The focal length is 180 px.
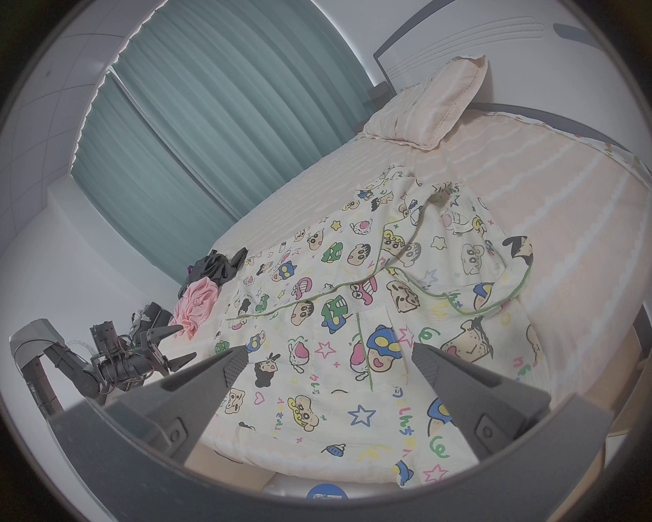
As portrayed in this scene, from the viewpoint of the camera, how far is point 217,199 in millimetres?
1524

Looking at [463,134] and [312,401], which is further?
[463,134]

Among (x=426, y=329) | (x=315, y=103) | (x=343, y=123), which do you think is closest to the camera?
(x=426, y=329)

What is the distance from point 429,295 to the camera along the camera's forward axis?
0.552ft

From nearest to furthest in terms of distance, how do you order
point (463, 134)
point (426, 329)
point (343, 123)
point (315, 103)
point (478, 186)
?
point (426, 329) → point (478, 186) → point (463, 134) → point (315, 103) → point (343, 123)

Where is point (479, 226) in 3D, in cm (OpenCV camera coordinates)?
(19.3, -4.4, 17.3)

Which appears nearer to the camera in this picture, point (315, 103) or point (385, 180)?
point (385, 180)

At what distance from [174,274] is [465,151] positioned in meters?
3.00

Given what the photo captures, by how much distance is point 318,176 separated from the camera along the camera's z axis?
0.83 m

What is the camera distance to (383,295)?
8.15 inches

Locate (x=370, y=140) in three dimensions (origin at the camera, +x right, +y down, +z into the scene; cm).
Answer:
(22.4, -59.1, 74.3)

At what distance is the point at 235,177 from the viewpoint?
4.688ft

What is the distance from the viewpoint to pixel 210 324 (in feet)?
1.53

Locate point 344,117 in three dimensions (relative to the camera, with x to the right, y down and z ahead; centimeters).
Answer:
(17.2, -124.9, 126.3)

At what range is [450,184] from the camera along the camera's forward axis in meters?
0.23

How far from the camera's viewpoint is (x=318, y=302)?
0.885 feet

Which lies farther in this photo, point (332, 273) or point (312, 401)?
point (332, 273)

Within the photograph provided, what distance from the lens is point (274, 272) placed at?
1.264 ft

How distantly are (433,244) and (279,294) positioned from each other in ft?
0.92

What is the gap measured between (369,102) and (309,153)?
696mm

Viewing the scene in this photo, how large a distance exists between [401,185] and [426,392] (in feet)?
1.02

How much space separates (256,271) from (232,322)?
164 mm

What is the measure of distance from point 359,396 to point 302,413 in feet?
0.25
